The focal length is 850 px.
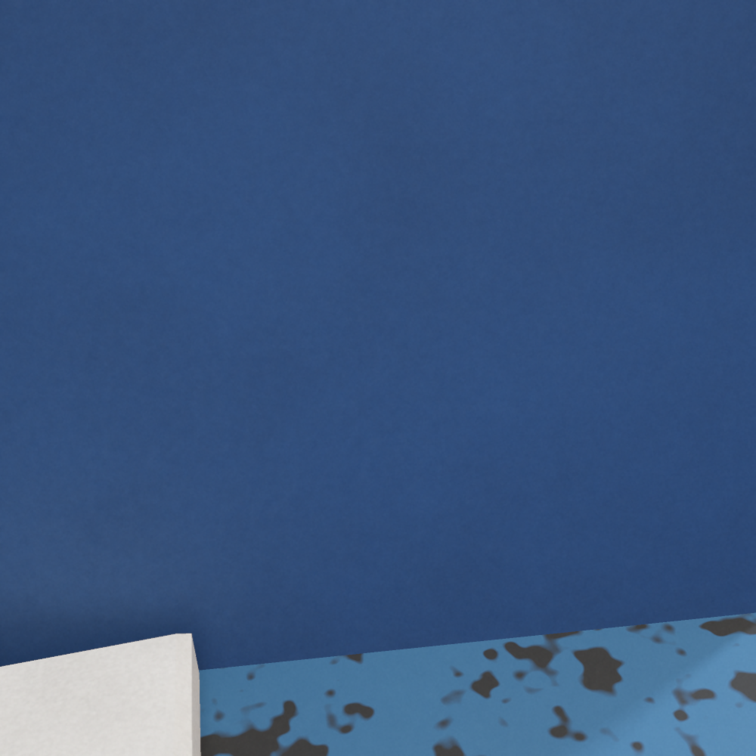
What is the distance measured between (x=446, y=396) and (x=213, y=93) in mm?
52

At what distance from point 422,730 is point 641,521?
0.046m

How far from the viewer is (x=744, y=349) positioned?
12.4 centimetres

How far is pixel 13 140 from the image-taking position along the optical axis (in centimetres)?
10.6

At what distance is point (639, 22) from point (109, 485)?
95 mm

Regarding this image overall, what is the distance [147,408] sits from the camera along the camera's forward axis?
0.121 meters

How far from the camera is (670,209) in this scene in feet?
0.377

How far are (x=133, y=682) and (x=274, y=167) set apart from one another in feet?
0.243

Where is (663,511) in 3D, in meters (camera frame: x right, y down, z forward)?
(0.045, 0.021, 0.134)

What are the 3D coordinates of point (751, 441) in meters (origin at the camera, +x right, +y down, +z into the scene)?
(0.057, 0.010, 0.130)

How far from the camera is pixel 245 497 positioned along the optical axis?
0.419ft

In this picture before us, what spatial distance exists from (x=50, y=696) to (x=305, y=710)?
0.120 ft

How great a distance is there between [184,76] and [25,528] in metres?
0.070

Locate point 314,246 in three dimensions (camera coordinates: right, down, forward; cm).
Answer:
(-0.8, -1.7, 11.4)

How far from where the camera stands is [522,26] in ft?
0.344

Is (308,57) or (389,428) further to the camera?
(389,428)

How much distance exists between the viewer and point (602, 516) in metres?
0.133

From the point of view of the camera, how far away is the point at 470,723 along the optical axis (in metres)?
0.125

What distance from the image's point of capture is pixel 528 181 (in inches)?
4.42
